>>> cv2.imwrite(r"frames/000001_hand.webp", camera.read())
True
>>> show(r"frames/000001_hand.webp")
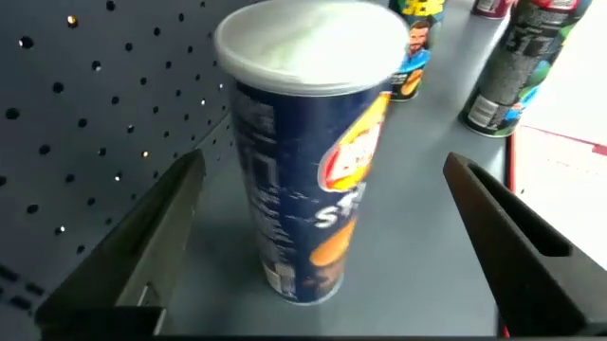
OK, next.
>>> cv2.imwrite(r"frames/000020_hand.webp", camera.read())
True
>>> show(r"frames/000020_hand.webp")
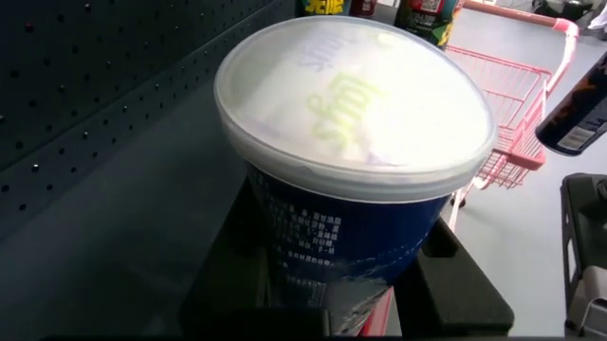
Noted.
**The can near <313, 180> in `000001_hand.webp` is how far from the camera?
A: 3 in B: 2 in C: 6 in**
C: 6 in

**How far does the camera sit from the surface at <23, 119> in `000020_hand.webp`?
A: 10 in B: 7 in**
A: 10 in

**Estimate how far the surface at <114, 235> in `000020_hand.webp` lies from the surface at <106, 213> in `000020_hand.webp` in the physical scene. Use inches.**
1 in

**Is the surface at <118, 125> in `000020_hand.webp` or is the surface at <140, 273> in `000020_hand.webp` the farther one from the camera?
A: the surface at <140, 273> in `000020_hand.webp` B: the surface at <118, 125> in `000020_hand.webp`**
B: the surface at <118, 125> in `000020_hand.webp`

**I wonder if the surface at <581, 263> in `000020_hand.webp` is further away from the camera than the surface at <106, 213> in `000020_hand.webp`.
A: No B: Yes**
B: Yes

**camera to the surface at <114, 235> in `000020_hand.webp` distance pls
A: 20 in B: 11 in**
B: 11 in

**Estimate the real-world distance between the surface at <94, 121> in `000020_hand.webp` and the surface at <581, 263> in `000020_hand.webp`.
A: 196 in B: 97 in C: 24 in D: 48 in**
C: 24 in

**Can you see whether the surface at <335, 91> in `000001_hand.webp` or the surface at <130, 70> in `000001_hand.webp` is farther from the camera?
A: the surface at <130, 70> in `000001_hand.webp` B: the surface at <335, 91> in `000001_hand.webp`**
A: the surface at <130, 70> in `000001_hand.webp`

